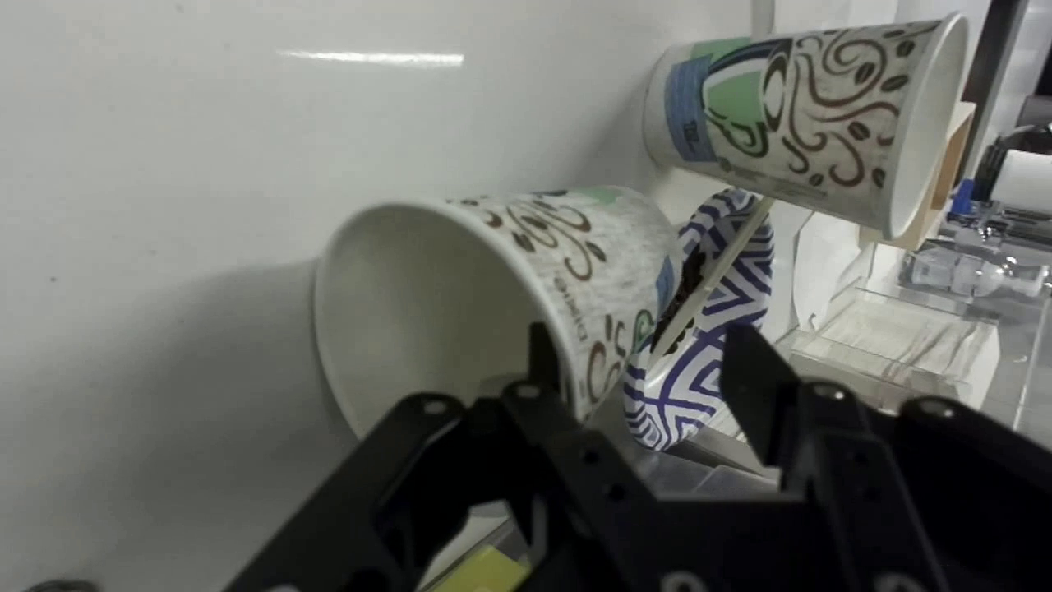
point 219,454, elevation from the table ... 0 inches
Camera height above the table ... 6 inches
